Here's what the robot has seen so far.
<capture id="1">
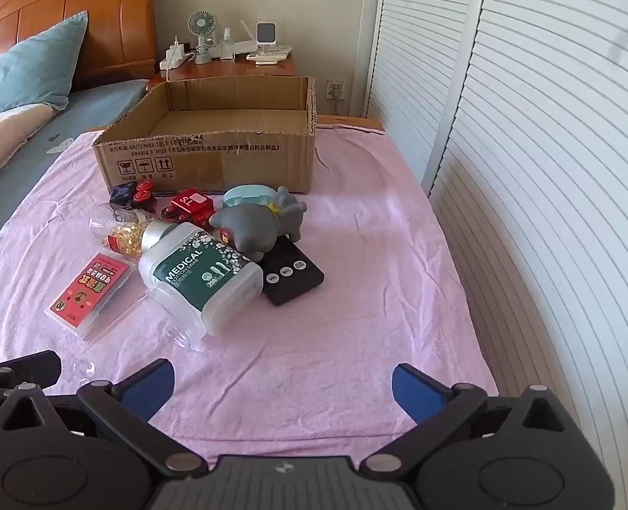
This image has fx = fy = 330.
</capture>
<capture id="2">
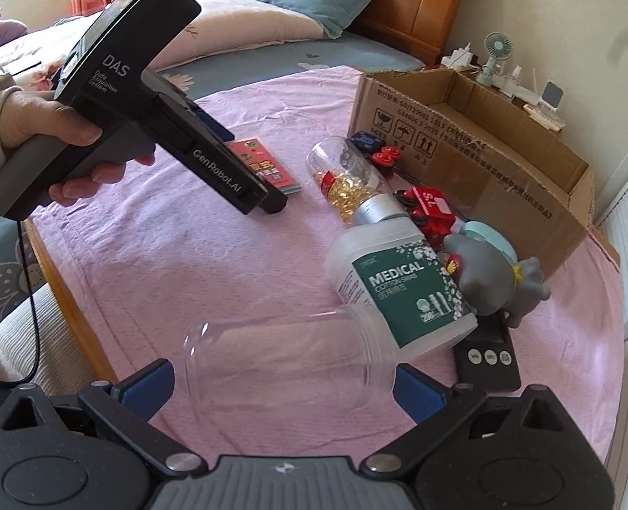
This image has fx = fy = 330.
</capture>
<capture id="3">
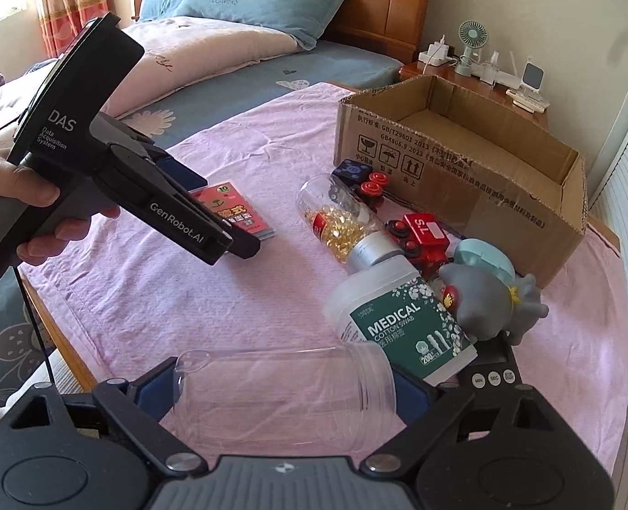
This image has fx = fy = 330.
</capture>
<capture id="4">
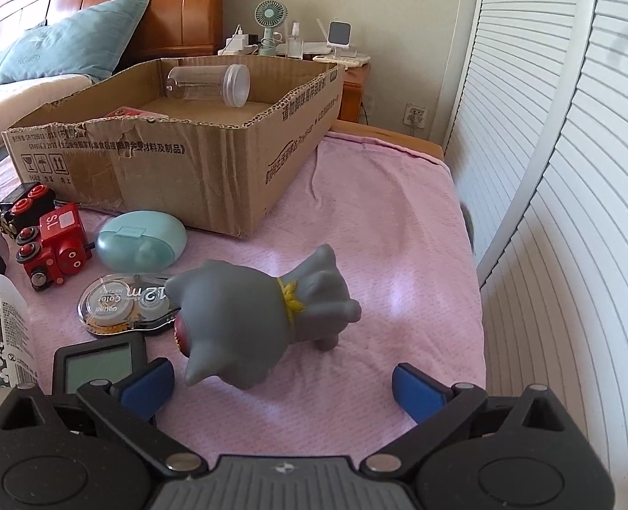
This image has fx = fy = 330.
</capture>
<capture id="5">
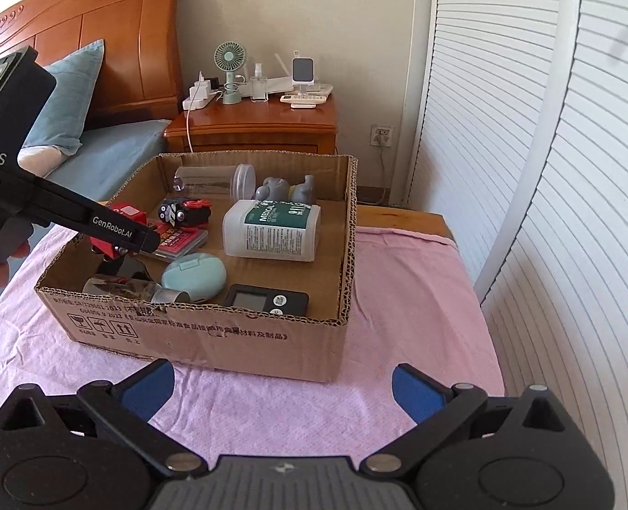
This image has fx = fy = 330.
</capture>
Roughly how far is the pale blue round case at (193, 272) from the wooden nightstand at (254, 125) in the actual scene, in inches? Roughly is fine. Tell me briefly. About 26 inches apart.
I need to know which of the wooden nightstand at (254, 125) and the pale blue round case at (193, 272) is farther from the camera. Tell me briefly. Probably the wooden nightstand.
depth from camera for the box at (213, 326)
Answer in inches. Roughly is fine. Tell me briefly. About 8 inches from the camera.
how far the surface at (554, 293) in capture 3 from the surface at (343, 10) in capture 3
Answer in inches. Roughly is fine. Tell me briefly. Roughly 47 inches in a straight line.
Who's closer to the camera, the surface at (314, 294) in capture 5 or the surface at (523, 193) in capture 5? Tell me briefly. Going with the surface at (314, 294) in capture 5.
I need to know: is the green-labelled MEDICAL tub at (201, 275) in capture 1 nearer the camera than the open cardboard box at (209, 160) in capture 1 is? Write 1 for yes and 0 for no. 1
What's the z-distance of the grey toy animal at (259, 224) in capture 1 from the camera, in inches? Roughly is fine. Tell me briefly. Maybe 11 inches.
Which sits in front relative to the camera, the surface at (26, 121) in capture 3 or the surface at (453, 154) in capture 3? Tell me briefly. The nearer one is the surface at (26, 121) in capture 3.
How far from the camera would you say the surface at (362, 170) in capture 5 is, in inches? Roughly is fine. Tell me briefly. 54 inches.
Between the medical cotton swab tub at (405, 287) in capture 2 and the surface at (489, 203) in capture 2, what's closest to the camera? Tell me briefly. The medical cotton swab tub at (405, 287) in capture 2 is closer to the camera.
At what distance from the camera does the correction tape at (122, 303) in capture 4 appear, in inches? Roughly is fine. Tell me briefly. The depth is 6 inches.
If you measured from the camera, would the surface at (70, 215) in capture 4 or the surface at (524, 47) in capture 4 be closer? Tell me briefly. That would be the surface at (70, 215) in capture 4.
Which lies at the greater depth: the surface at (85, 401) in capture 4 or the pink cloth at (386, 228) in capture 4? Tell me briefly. The more distant is the pink cloth at (386, 228) in capture 4.
